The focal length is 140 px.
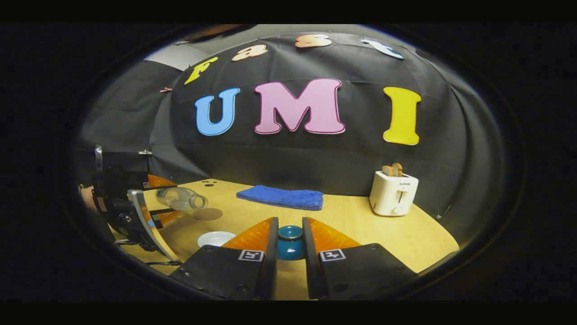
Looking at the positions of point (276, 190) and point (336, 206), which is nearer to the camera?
point (336, 206)

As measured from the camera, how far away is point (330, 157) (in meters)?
0.537

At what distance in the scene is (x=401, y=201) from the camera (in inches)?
11.83

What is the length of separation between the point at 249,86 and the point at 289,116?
289mm

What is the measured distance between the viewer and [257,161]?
65.3 cm

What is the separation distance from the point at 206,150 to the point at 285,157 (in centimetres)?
52.8

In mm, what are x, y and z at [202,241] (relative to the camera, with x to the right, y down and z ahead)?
(-176, 158, 196)

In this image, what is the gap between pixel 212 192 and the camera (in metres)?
0.587

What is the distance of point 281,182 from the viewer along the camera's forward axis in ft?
2.148

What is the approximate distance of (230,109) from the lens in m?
0.575

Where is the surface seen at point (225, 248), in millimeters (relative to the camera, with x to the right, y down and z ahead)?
(-43, 57, 69)

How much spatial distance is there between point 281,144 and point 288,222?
37.3cm

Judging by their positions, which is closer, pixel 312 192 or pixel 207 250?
pixel 207 250

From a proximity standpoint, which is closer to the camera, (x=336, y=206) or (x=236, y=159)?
(x=336, y=206)

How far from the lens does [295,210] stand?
454 millimetres

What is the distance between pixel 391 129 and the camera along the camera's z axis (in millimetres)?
397

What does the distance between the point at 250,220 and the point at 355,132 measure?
511 mm

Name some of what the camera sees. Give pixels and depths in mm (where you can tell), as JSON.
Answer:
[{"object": "bottle", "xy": [180, 198]}, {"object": "folded blue towel", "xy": [280, 197], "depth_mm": 521}, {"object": "white toaster", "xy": [393, 193], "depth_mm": 312}, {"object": "brown round coaster", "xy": [208, 213], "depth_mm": 370}, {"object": "wooden table", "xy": [360, 225], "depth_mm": 318}, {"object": "teal teacup lid", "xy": [290, 243], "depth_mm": 109}]
